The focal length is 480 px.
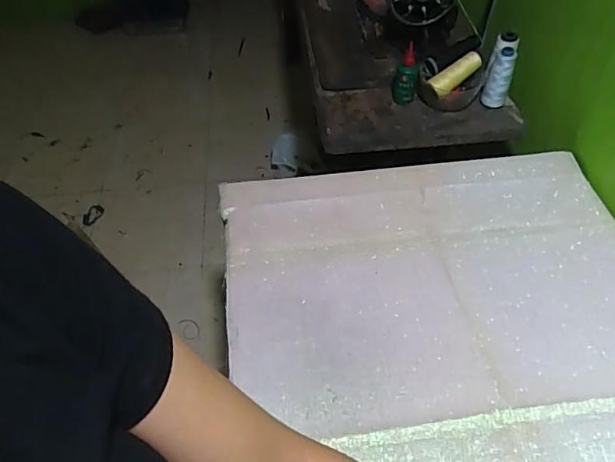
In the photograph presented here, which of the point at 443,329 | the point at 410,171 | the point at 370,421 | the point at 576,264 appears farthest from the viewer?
the point at 410,171

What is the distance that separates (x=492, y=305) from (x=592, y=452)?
20.2 centimetres

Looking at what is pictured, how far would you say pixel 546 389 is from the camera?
59.3cm

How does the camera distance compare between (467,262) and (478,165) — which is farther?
(478,165)

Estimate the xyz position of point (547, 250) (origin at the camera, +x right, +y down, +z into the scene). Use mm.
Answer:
(362, 30, 729)

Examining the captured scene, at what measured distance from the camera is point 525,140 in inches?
35.35

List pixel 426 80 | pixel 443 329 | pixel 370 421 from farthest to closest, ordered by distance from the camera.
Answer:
pixel 426 80 > pixel 443 329 > pixel 370 421

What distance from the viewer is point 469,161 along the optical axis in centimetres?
85.2

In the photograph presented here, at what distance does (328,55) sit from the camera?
115.9cm

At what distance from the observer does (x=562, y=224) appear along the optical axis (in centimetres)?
76.0

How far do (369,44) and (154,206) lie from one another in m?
1.174

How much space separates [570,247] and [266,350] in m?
0.480

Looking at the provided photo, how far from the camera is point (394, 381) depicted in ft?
1.975

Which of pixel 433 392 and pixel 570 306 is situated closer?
pixel 433 392

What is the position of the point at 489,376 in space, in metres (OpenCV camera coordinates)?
(0.227, 0.182, 0.604)

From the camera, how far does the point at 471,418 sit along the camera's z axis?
0.572 m

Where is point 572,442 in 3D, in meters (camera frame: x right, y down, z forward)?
(0.302, 0.241, 0.550)

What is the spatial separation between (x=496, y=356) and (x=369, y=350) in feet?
0.528

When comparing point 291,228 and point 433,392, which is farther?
point 291,228

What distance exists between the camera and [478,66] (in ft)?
3.132

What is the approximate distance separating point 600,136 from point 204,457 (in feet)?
2.577

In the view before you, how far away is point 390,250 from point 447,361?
0.627ft

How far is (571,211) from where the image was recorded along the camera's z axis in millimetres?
774
